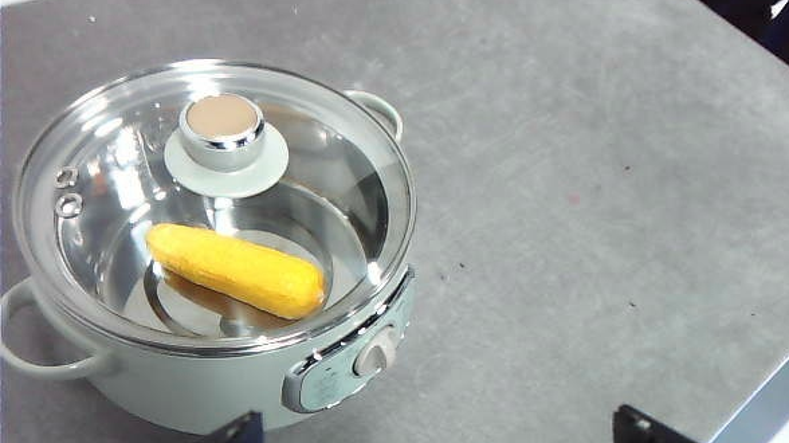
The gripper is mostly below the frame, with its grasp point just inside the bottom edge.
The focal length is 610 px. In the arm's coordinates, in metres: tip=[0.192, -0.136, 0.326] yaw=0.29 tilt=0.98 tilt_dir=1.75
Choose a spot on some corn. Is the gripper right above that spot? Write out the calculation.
Corn: pixel (238, 270)
Spot straight below the gripper: below the picture
Gap right in the picture ≈ -0.104 m
Gap up in the picture ≈ 0.208 m
Picture right, in the arm's axes = (cos(yaw), sin(yaw)) = (cos(0.29), sin(0.29)) = (0.958, 0.286)
Picture up, in the arm's axes = (-sin(yaw), cos(yaw)) = (-0.286, 0.958)
Move = gap right * picture right + gap up * picture up = -0.104 * (0.958, 0.286) + 0.208 * (-0.286, 0.958) = (-0.159, 0.170) m
New position = tip + move = (0.192, -0.136) + (-0.159, 0.170) = (0.033, 0.034) m
Length of the move = sqrt((-0.159)^2 + 0.170^2) = 0.233 m
Lined up (within 0.02 m)? 0.233 >= 0.02, so no
